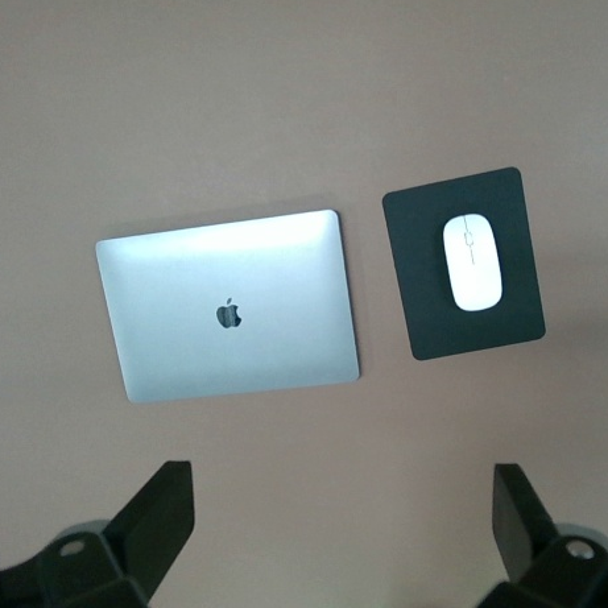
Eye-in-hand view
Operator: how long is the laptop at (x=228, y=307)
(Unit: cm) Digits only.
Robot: 30
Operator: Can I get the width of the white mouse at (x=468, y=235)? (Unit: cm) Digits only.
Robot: 6
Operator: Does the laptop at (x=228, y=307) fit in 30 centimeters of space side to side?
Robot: yep
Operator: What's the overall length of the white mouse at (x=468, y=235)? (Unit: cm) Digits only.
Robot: 11
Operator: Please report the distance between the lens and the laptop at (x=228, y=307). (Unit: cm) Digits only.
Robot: 63
